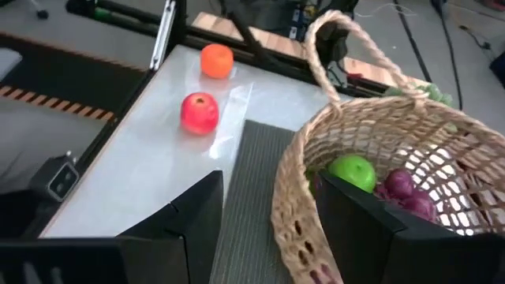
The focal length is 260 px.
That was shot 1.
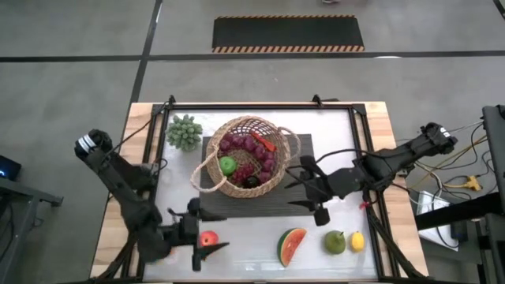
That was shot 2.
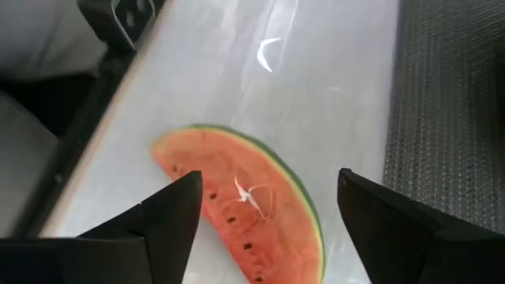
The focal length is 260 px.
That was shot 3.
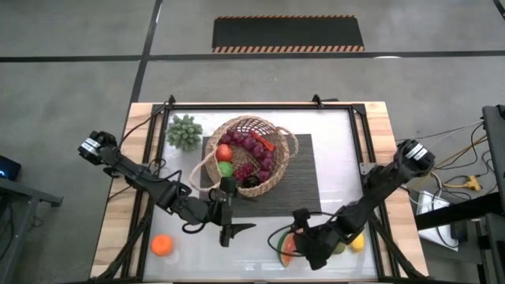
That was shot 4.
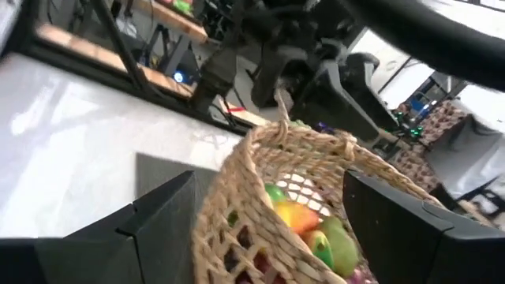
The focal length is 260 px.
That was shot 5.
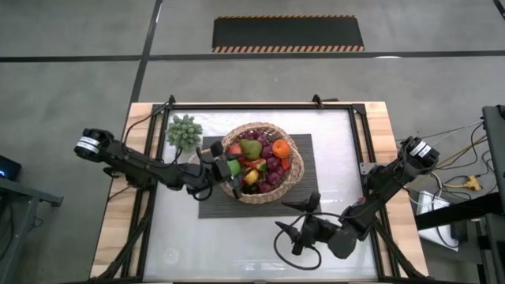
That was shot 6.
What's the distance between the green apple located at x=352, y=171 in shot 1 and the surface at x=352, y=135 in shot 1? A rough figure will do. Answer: 0.07 metres.
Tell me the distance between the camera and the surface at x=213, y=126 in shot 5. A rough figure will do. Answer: 0.68 metres.
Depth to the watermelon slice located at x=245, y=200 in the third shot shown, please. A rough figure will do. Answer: 0.17 metres.
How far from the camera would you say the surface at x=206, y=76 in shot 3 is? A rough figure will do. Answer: 0.22 metres.
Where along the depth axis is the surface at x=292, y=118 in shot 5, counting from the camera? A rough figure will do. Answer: 0.26 metres.
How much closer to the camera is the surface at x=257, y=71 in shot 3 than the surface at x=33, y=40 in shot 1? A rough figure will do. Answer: 1.51 metres.
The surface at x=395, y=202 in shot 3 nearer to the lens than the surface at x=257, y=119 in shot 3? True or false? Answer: True.
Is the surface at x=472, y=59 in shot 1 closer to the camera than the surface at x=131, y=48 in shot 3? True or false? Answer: False.
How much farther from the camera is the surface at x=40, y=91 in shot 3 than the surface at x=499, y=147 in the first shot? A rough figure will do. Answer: 0.15 metres.
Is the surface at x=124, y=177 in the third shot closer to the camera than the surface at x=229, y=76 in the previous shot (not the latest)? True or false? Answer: True.
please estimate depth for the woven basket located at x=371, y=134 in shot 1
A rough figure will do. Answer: 0.44 metres.
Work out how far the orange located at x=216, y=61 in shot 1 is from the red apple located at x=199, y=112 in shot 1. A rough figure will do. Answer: 0.17 metres.
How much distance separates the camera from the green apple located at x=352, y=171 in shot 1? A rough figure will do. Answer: 0.41 metres.
